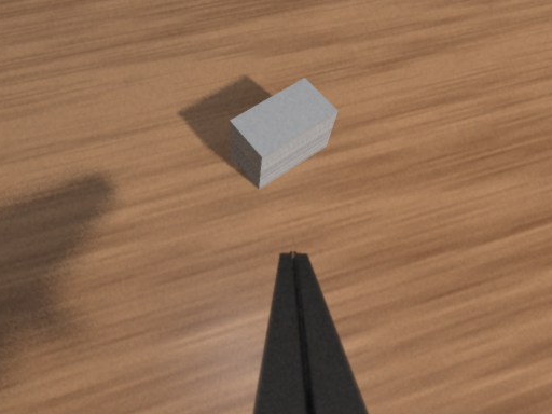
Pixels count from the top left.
the block located at x=281, y=132 camera distance	0.21 m
camera proximity the point at x=43, y=273 vs the point at x=550, y=195	the point at x=43, y=273
depth offset the point at x=490, y=42 relative to the point at x=155, y=208	0.07 m
depth reading for the point at x=40, y=177	0.22 m
